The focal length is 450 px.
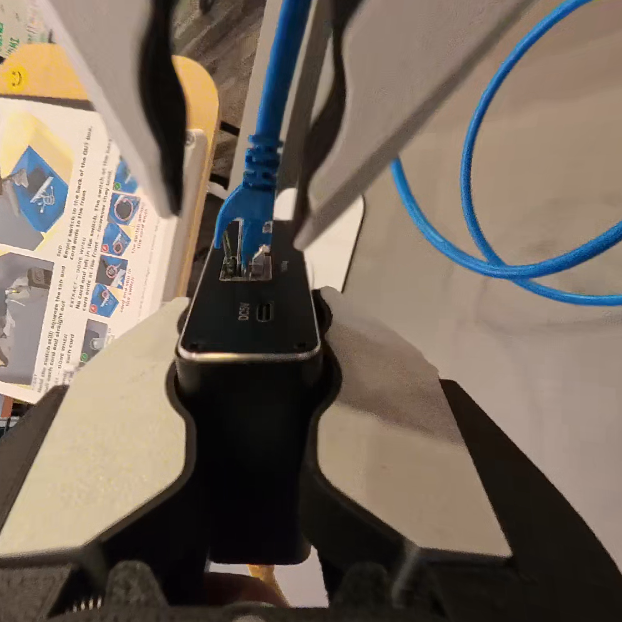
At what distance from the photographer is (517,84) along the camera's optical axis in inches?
14.04

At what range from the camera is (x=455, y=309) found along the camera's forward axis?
0.361 meters

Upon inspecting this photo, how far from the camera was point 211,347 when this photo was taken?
8.3 centimetres

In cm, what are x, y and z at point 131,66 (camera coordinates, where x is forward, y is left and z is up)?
(6.7, 2.8, 3.7)

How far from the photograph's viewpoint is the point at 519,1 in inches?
2.44

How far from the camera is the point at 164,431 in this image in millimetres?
76

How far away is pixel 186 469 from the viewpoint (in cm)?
7.0

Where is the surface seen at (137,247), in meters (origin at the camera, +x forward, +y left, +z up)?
(0.386, 0.159, 0.056)

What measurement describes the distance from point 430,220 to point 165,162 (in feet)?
1.108

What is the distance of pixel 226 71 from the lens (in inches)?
99.74

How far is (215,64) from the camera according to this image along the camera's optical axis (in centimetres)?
266.0

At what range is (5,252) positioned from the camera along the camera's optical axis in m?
0.404

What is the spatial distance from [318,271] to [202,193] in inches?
6.00

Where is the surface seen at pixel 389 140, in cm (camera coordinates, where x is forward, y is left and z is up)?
(7.8, -1.2, 2.8)
